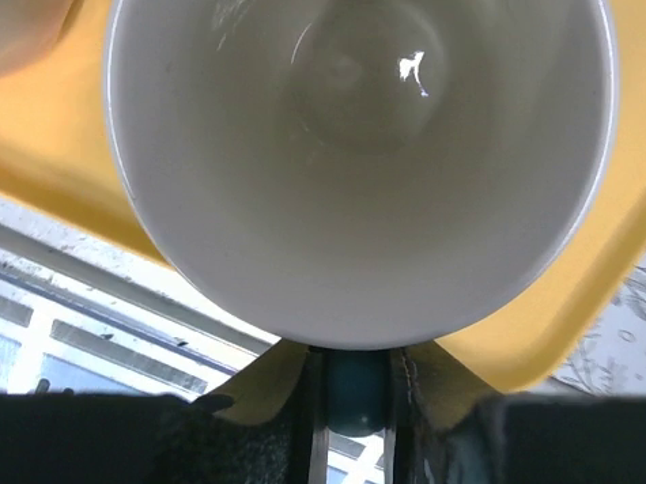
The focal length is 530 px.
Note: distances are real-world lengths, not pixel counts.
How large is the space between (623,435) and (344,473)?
0.246m

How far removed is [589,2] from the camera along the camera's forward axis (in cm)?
8.4

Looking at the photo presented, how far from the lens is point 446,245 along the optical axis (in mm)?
102

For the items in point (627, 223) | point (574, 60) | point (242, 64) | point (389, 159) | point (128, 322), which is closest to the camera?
point (574, 60)

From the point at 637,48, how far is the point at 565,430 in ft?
0.635

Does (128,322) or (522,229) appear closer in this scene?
(522,229)

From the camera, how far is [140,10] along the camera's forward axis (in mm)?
85

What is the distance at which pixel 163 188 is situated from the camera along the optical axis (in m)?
0.093

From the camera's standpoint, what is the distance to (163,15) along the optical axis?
0.091 m

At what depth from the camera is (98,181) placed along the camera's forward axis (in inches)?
8.05

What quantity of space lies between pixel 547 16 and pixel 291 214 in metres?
0.062

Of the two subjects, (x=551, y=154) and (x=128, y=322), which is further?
(x=128, y=322)

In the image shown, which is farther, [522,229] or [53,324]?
[53,324]

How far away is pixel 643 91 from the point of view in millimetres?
184

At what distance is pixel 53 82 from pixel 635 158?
0.703 feet

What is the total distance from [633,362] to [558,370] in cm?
3.4

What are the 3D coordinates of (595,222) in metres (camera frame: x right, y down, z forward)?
(0.108, -0.008, 0.203)

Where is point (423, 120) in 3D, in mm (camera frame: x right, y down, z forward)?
(28, -34, 146)

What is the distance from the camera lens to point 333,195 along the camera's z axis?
5.05 inches

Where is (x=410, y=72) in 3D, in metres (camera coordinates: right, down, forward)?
(0.025, -0.048, 0.148)

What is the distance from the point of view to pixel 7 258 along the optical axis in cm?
22.1

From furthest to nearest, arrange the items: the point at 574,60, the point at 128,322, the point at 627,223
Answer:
the point at 128,322 → the point at 627,223 → the point at 574,60

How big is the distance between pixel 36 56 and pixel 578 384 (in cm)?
25.2
